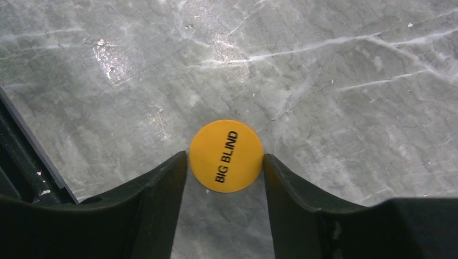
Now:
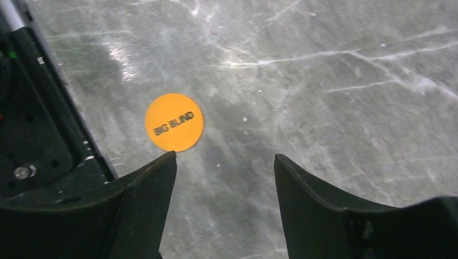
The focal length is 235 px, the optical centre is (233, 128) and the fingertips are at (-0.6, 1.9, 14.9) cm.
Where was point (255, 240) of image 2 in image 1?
out of view
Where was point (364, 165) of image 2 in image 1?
[391, 179]
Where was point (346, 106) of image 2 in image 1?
[365, 107]
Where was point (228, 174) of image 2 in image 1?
[220, 200]
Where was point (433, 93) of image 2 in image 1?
out of view
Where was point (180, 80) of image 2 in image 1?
[151, 87]
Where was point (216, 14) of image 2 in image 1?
out of view
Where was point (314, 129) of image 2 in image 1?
[325, 138]
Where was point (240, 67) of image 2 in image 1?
[227, 66]
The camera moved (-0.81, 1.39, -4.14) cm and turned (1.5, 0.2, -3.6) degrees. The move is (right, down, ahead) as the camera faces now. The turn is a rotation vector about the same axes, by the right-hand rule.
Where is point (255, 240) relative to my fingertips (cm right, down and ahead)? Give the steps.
In image 1: out of view, so can't triangulate
Depth ≈ 20.4 cm
Right of the camera = (x - centre x) · depth / focal length = (255 - 233) · 20.4 / 235 = 1.9 cm
Down from the camera = (y - centre y) · depth / focal length = (240 - 128) · 20.4 / 235 = 9.7 cm
Offset = (right, down, depth) - fingertips = (1.9, 9.7, 20.4) - (-0.6, 1.9, 14.9) = (2.5, 7.8, 5.5) cm
Is that point where the fingertips would close? no
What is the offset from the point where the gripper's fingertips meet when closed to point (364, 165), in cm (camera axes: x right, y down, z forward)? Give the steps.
In image 1: (391, 179)
Lens distortion: small
Without the rotation = (391, 179) rotated by (-1.5, -0.2, 3.6) degrees = (387, 195)
Shift in y = 195 - 165 = 30 px
Pixels from centre = 195 - 128 = 67 px
Depth = (focal length · move down - pixels from centre · move ahead) / shift = (235 · 1.39 - 67 · (-4.14)) / 30 = (326.65 - (-277.38)) / 30 = 604.03 / 30 = 20.1 cm
Right of the camera ≈ 11.4 cm
Down from the camera ≈ 3.2 cm
Offset = (right, down, depth) - fingertips = (11.4, 3.2, 20.1) - (-0.6, 1.9, 14.9) = (12.0, 1.3, 5.2) cm
Is that point where the fingertips would close? no
